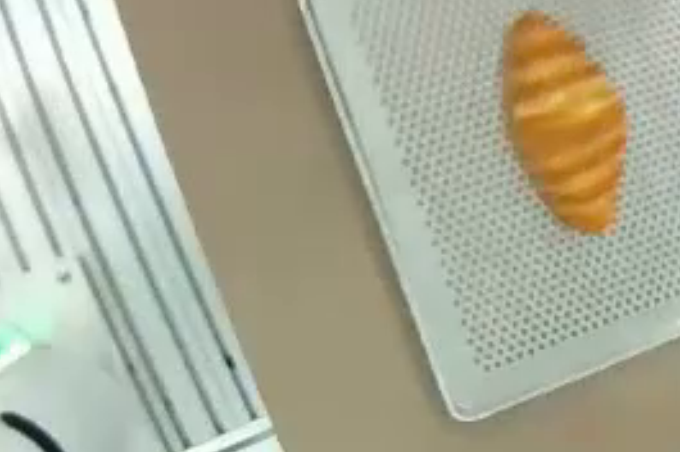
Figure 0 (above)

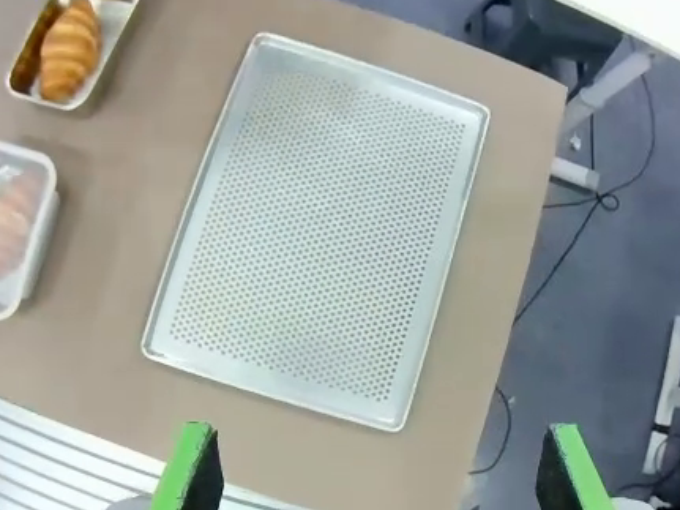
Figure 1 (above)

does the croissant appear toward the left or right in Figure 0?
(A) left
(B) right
B
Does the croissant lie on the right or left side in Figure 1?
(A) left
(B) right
A
